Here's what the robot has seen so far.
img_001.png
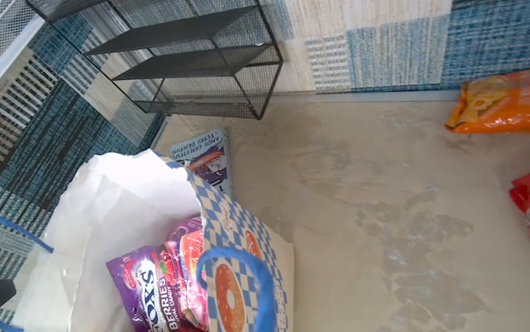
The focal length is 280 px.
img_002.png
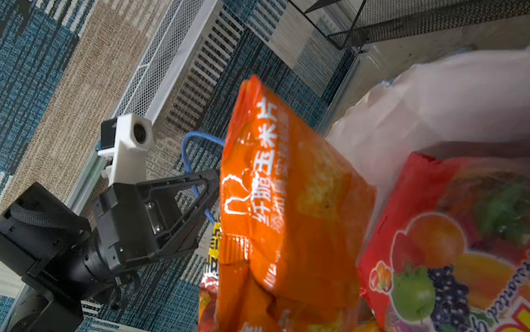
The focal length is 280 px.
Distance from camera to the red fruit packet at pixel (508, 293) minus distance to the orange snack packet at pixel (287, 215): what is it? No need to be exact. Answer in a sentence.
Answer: With the orange snack packet at pixel (287, 215) set to zero depth, the red fruit packet at pixel (508, 293) sits at 8 centimeters.
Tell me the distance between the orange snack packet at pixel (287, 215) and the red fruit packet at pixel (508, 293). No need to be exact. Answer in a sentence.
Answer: The real-world distance between the orange snack packet at pixel (287, 215) and the red fruit packet at pixel (508, 293) is approximately 15 centimeters.
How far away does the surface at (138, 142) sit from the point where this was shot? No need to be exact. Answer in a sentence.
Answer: By my estimate, the surface at (138, 142) is 27 centimeters from the camera.
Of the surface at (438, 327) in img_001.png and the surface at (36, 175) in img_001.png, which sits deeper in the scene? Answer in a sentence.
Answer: Between the surface at (438, 327) in img_001.png and the surface at (36, 175) in img_001.png, the object deeper in the scene is the surface at (36, 175) in img_001.png.
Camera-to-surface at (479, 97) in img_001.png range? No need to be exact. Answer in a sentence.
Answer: The depth of the surface at (479, 97) in img_001.png is 44 centimeters.
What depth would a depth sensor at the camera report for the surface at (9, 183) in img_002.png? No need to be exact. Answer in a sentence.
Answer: The depth of the surface at (9, 183) in img_002.png is 42 centimeters.
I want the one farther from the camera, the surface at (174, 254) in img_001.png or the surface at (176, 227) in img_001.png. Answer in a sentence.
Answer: When the surface at (174, 254) in img_001.png and the surface at (176, 227) in img_001.png are compared by camera distance, the farther is the surface at (176, 227) in img_001.png.
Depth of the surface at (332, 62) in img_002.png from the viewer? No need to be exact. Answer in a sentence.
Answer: The surface at (332, 62) in img_002.png appears at a camera distance of 76 centimeters.
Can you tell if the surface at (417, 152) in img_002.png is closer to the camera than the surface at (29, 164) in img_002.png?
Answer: Yes
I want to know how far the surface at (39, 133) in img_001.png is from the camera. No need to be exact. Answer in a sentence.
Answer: The estimated depth of the surface at (39, 133) in img_001.png from the camera is 53 centimeters.
